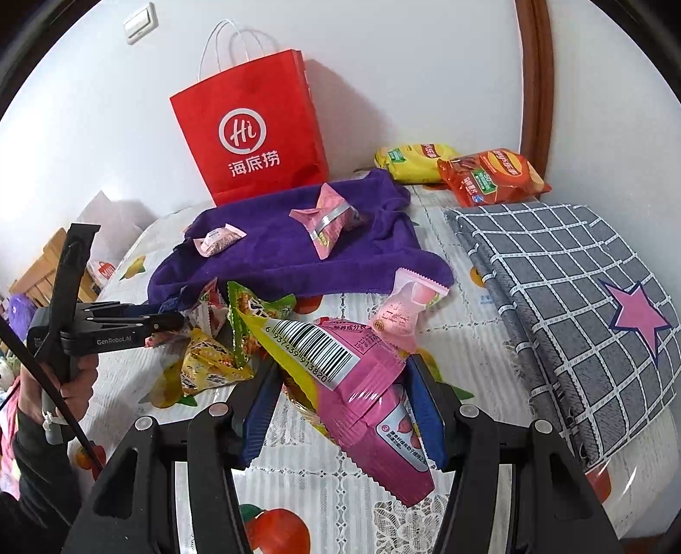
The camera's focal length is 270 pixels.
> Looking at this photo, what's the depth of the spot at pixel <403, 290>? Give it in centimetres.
24.4
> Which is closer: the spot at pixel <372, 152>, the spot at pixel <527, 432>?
spot at pixel <527, 432>
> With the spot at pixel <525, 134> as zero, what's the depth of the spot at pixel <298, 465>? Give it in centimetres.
-28.0
